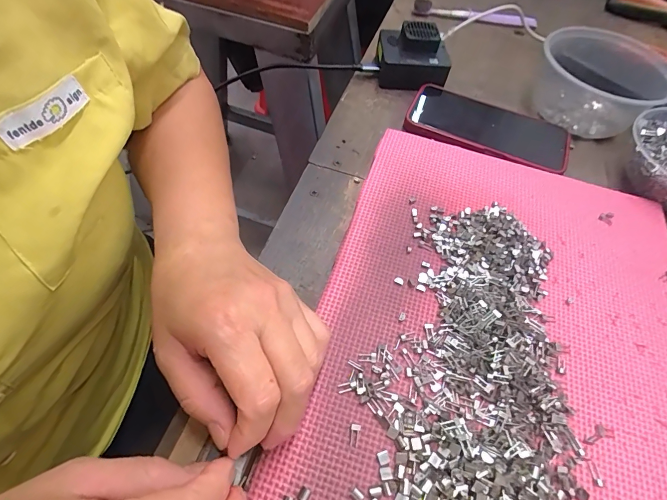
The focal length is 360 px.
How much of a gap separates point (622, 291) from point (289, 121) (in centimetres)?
60.3

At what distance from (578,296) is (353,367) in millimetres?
188

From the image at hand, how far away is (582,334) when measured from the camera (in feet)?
0.868

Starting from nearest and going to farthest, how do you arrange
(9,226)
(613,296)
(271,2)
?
(9,226) < (613,296) < (271,2)

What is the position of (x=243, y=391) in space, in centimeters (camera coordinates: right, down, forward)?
(-4.1, 6.4, 16.3)

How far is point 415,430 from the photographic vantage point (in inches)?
8.62

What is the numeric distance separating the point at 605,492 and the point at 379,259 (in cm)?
19.5

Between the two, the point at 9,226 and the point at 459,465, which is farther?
the point at 459,465

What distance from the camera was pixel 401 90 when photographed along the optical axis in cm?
42.7

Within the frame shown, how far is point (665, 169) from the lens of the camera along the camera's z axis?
0.330 meters

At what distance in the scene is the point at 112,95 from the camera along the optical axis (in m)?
0.208

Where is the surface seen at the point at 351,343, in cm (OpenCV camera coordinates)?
(1.2, 6.4, 24.6)

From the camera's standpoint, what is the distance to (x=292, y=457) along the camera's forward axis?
0.208 m

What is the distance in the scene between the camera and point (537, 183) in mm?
346

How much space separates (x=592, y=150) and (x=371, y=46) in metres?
0.290

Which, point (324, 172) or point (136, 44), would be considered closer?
point (136, 44)

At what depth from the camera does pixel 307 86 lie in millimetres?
651

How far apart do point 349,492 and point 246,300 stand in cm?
12.5

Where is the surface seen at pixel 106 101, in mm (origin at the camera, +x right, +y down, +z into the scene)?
(-128, -84, 205)

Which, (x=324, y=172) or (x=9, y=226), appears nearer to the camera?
(x=9, y=226)

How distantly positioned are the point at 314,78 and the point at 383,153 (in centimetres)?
37.8

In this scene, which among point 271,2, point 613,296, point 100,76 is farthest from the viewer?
point 271,2

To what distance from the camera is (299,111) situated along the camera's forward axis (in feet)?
2.245
